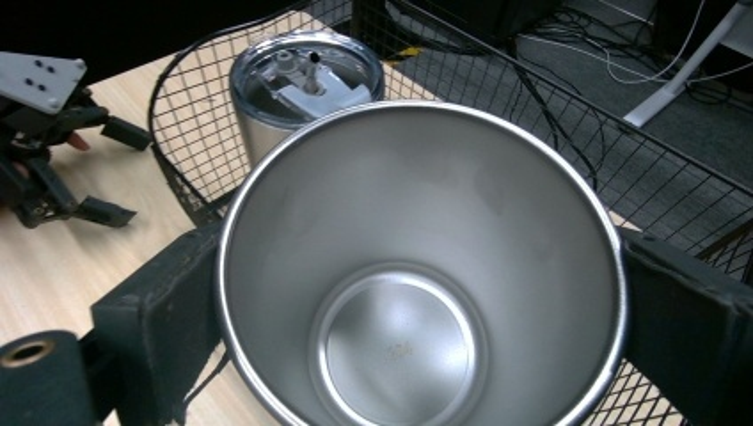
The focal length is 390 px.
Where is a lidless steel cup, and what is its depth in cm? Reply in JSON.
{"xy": [418, 293], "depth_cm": 12.4}
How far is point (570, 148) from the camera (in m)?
1.45
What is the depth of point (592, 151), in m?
1.46
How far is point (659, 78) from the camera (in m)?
1.73
